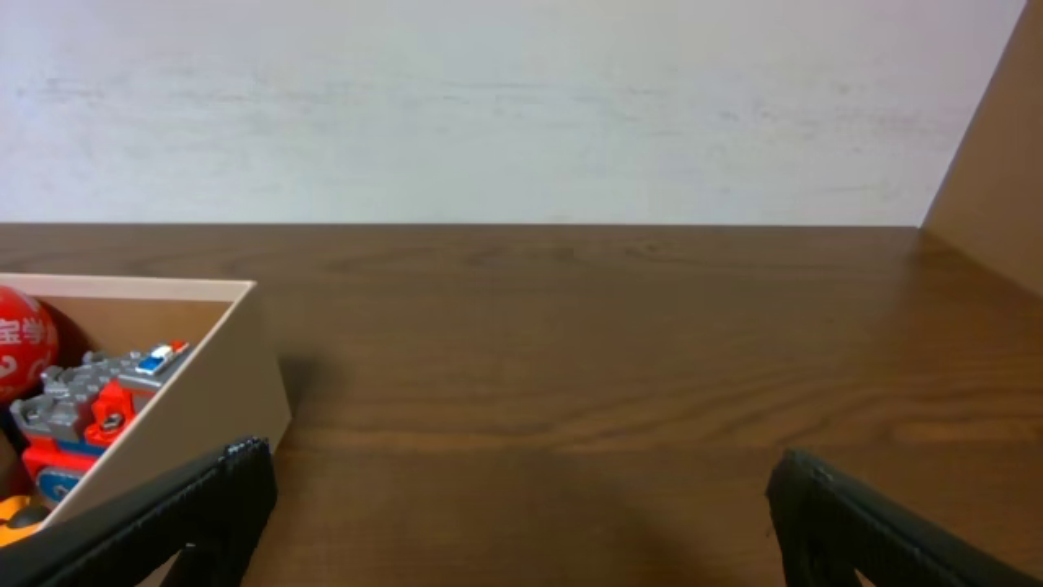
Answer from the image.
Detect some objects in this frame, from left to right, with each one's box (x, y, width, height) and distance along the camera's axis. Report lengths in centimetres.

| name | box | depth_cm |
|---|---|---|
| beige box | [0, 274, 290, 253] | 26.0 |
| gray and red toy | [10, 341, 179, 161] | 25.2 |
| beige box | [922, 2, 121, 293] | 55.7 |

